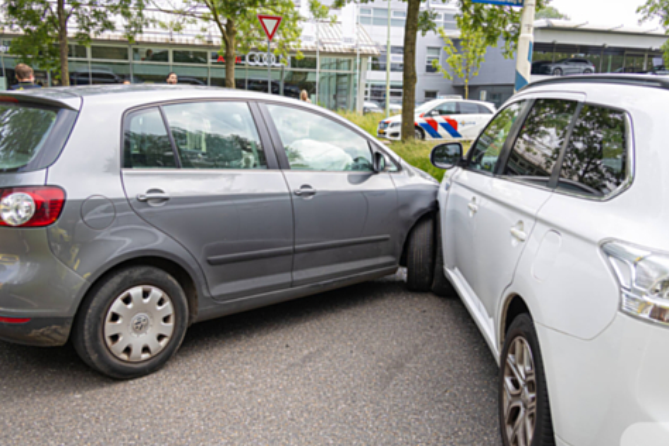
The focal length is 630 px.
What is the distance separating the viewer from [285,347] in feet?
13.7

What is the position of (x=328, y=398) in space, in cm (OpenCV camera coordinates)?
(-3, 97, 343)

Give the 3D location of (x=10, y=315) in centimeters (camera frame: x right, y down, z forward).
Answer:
(-169, 49, 330)

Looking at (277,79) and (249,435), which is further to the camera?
(277,79)

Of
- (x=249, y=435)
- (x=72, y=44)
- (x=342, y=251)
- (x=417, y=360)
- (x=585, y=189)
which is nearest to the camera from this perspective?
(x=585, y=189)

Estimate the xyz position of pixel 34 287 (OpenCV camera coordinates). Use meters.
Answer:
(-1.56, 0.34, 3.28)

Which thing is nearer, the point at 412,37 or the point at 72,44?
the point at 412,37

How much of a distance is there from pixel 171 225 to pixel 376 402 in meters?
1.57

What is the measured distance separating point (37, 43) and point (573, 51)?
137ft

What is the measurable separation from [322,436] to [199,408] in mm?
723

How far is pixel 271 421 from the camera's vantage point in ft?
10.4

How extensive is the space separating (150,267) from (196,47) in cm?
3208

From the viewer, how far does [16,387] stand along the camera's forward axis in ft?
11.5

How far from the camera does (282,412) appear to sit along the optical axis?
3.27 m

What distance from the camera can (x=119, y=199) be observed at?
139 inches

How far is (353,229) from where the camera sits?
4.78 metres

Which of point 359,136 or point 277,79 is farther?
point 277,79

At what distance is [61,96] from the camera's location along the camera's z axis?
146 inches

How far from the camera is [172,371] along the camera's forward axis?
379 centimetres

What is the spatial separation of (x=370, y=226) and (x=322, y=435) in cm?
214

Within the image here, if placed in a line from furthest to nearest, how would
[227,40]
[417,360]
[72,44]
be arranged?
[72,44]
[227,40]
[417,360]

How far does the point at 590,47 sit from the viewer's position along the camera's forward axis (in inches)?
1907

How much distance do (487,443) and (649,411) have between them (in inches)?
49.9
